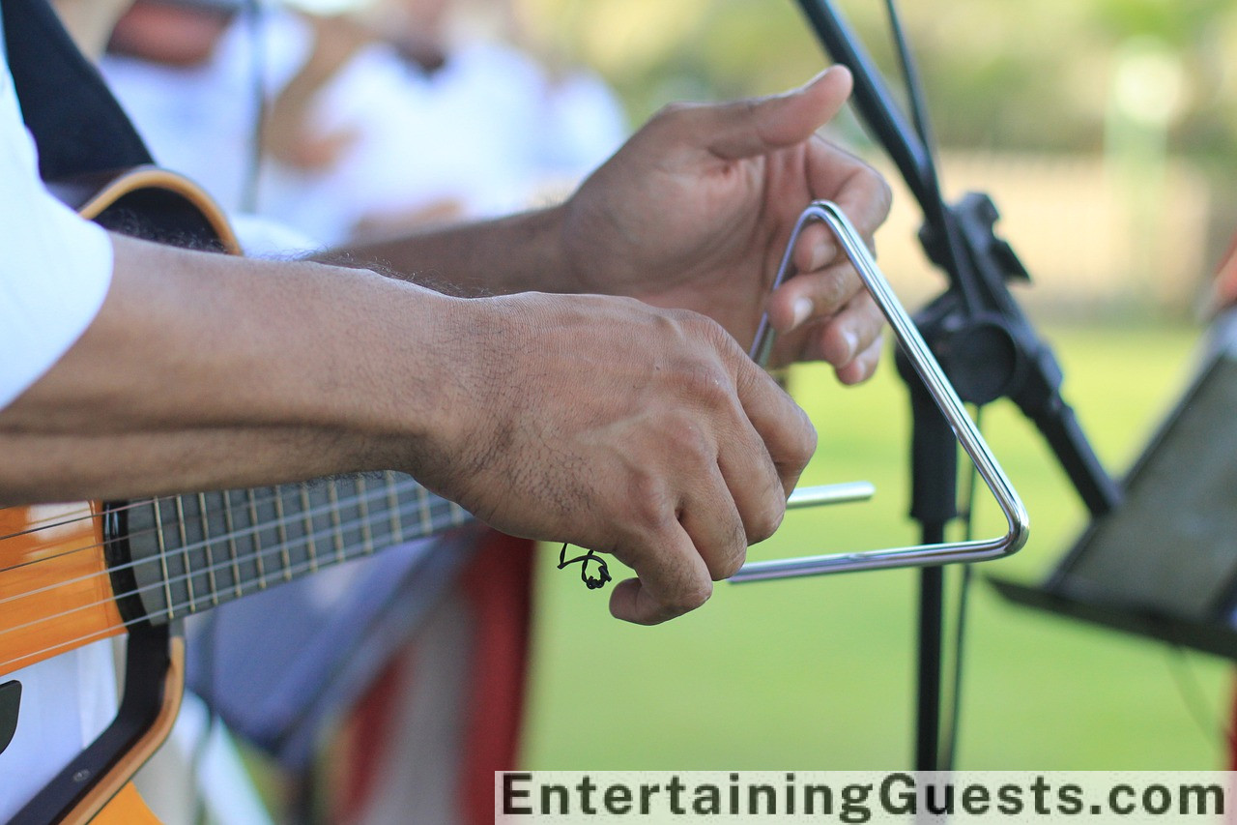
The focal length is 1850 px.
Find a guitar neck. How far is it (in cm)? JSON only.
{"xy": [261, 539], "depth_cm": 88.4}
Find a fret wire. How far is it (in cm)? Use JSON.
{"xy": [162, 556], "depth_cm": 83.4}
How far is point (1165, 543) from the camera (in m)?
1.071
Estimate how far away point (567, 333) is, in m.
0.692
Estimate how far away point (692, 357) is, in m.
0.693
